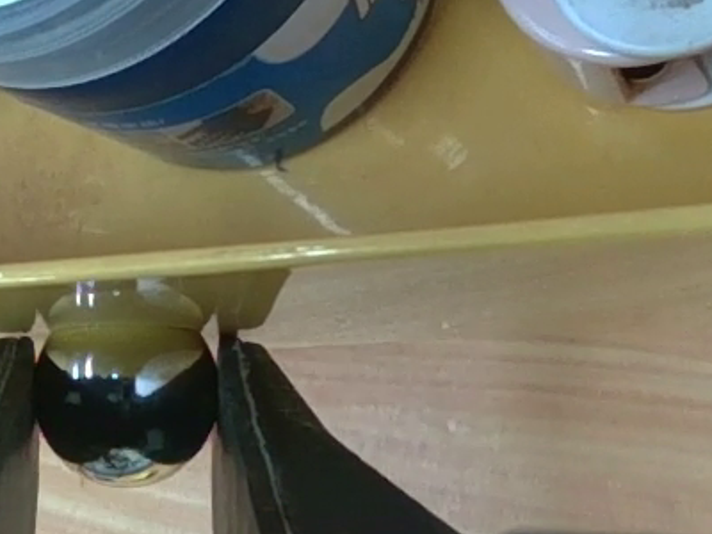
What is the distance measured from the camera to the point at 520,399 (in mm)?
263

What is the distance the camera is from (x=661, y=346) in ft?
0.839

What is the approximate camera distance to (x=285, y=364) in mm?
277

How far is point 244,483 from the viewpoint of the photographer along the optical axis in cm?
9.9

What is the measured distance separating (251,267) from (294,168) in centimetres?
5.1

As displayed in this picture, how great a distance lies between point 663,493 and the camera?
25.3 cm

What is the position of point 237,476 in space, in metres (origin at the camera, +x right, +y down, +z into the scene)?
(-0.010, 0.018, 0.098)

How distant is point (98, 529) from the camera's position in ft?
0.943

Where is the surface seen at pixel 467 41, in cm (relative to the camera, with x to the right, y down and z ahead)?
(1.5, -3.3, 17.3)

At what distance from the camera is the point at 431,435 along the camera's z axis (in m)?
0.267

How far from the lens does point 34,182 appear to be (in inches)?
7.39

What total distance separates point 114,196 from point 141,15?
2.91 inches

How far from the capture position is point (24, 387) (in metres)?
0.127

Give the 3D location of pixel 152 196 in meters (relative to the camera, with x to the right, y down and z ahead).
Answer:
(-0.033, -0.011, 0.181)
